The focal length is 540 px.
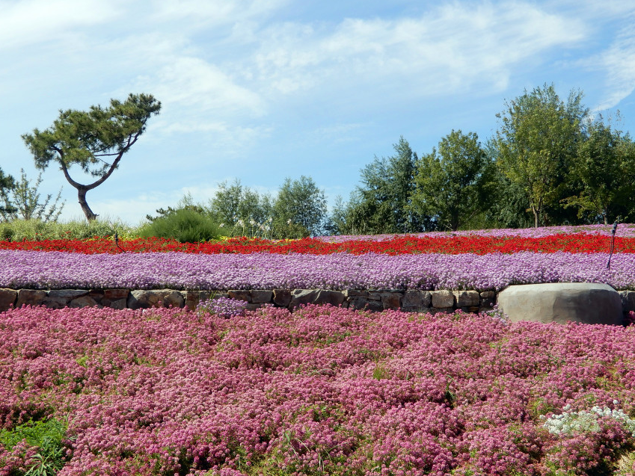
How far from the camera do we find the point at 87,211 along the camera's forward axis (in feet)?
132

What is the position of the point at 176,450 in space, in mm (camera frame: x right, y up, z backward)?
(-1119, -1690, -4302)

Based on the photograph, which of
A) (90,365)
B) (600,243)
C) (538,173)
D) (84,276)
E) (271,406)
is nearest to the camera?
(271,406)

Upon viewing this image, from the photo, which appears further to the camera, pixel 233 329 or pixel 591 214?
pixel 591 214

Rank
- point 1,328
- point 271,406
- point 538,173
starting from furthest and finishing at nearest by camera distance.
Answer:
point 538,173, point 1,328, point 271,406

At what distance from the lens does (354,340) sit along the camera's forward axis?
21.1ft

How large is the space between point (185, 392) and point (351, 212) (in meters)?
31.2

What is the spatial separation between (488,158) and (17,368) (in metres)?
38.8

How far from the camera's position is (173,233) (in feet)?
51.1

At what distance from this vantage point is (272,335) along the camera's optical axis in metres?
6.57

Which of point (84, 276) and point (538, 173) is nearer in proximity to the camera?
point (84, 276)

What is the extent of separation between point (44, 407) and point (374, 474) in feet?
10.5

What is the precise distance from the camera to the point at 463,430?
4727mm

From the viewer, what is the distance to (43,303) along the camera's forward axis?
794cm

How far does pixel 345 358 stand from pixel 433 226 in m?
36.5

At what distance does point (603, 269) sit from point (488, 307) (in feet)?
7.79

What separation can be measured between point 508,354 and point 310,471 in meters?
2.84

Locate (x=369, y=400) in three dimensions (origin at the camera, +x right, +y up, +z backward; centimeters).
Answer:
(48, -150, -501)

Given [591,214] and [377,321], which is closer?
[377,321]

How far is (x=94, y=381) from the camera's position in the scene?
5.54 m

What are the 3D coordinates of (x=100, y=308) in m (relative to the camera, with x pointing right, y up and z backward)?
(-3.10, -1.01, -7.71)

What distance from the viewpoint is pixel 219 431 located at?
14.7ft

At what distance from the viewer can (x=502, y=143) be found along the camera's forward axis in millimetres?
35033
